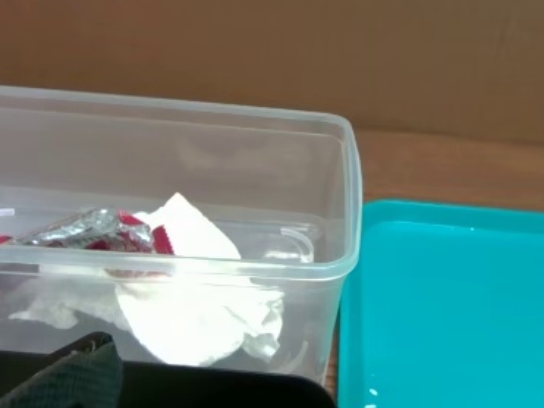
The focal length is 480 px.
If I'm looking through this camera, how far away is the wrapper at (x=100, y=231)? No need to be exact.
28 centimeters
Please report the distance between the lens and the surface at (x=123, y=342). No need to be exact.
29 centimeters
dist the surface at (x=6, y=367) to the wrapper at (x=100, y=231)? No need to be exact.
8 centimeters
